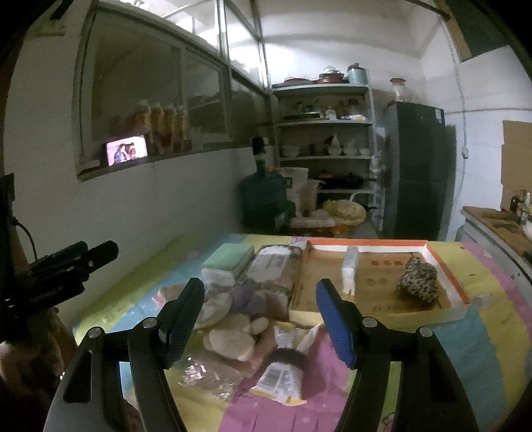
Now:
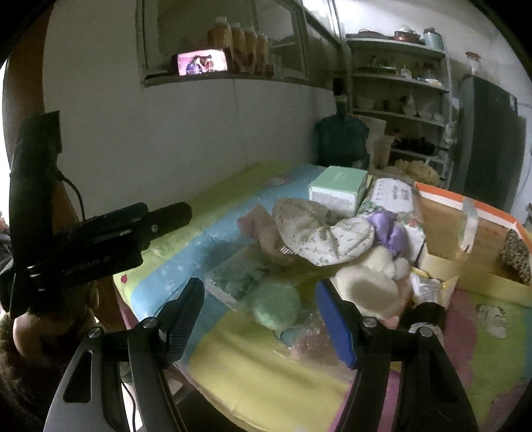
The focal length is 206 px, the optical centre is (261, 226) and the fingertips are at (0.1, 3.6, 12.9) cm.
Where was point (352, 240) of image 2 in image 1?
[210, 312]
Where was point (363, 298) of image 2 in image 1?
[223, 349]
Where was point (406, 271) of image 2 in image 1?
[265, 327]
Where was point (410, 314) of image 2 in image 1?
[268, 357]
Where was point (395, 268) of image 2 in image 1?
[252, 326]
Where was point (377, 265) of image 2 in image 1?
[236, 325]
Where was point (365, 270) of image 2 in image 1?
[226, 330]
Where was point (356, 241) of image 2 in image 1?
[213, 313]
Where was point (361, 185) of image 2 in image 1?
[240, 261]
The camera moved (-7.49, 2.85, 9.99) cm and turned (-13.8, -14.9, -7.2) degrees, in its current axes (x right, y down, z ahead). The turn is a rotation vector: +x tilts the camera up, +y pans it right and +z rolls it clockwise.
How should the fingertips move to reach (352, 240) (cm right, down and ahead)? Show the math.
In image 1: (210, 312)
Lens distortion: too large to triangulate
Depth ≈ 14.4 cm
Right of the camera ≈ 6.8 cm
Down from the camera ≈ 1.0 cm
From the fingertips = (right, down, depth) - fingertips = (6.8, 1.0, 14.4) - (0.1, 3.6, 12.9) = (6.7, -2.6, 1.5) cm
Between the fingers? no
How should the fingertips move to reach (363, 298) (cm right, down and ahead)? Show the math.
In image 1: (223, 349)
Lens distortion: too large to triangulate
Depth ≈ 13.6 cm
Right of the camera ≈ 7.8 cm
Down from the camera ≈ 5.5 cm
From the fingertips = (right, down, depth) - fingertips = (7.8, 5.5, 13.6) - (0.1, 3.6, 12.9) = (7.7, 1.9, 0.7) cm
Between the fingers? no
